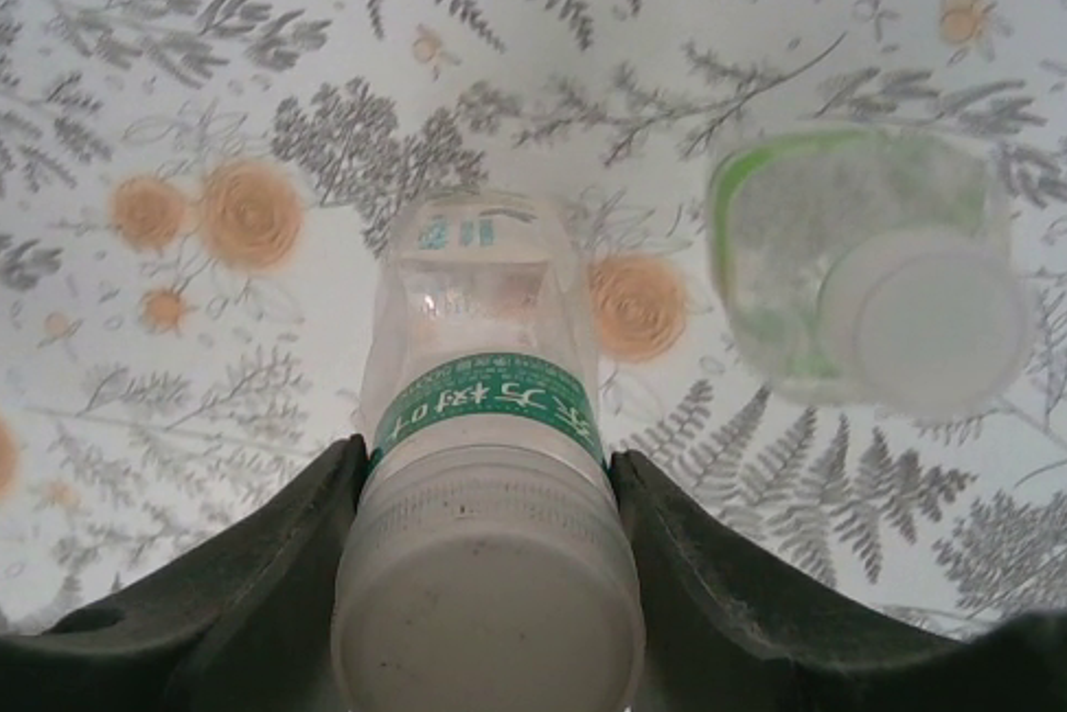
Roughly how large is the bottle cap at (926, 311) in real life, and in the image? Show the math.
Physical size ≈ 3.2 cm
Edges: (926, 231), (926, 417)
Size in pixels = 417 − 231 = 186 px
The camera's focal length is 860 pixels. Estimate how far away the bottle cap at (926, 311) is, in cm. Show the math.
Depth = focal length × physical size ÷ size in pixels = 860 × 3.2 ÷ 186 = 14.8 cm
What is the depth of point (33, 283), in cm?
34.8
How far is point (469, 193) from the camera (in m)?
0.310
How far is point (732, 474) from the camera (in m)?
0.323
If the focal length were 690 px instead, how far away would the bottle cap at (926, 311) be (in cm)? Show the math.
Depth = focal length × physical size ÷ size in pixels = 690 × 3.2 ÷ 186 = 11.9 cm
